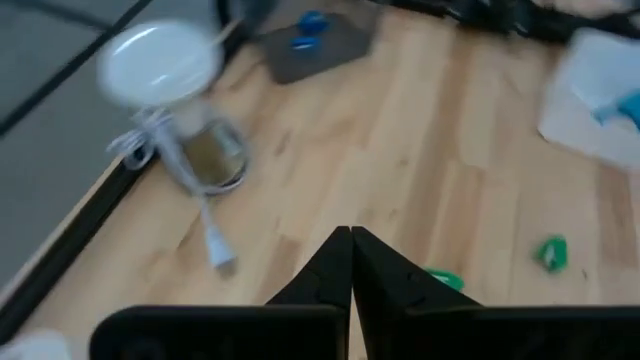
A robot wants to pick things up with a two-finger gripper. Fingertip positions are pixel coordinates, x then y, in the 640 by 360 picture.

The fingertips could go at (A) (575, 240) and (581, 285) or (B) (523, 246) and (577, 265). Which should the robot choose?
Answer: B

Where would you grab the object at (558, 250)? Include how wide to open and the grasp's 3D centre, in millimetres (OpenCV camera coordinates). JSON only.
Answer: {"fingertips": [[530, 250], [569, 260]], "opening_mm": 42, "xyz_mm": [253, 81, 356]}

